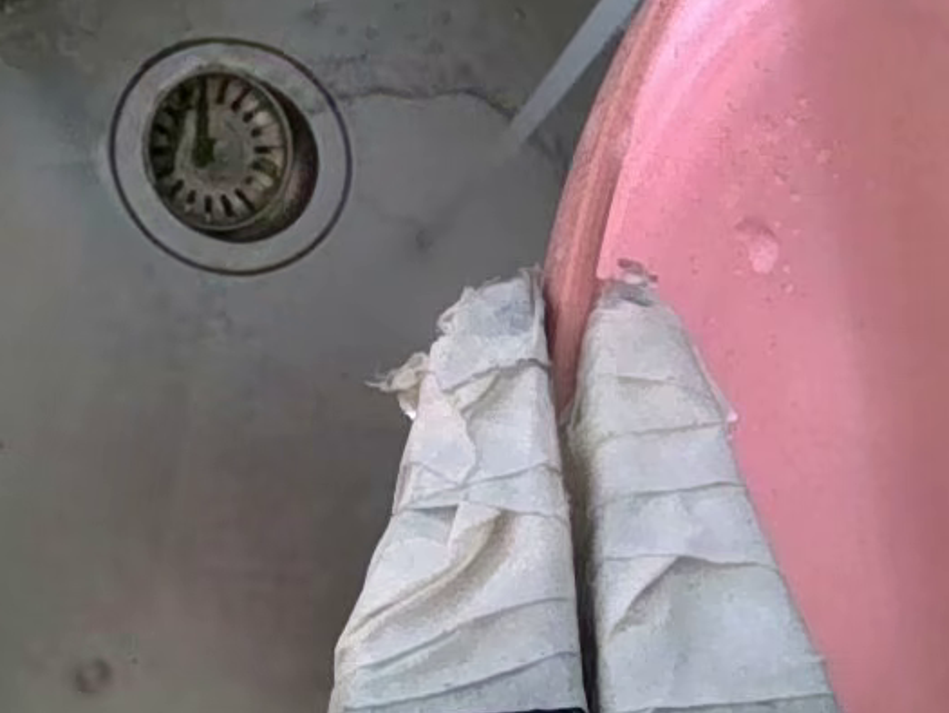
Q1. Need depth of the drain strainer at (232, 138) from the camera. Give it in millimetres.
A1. 587 mm

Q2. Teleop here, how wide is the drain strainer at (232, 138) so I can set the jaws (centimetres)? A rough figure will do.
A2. 12 cm

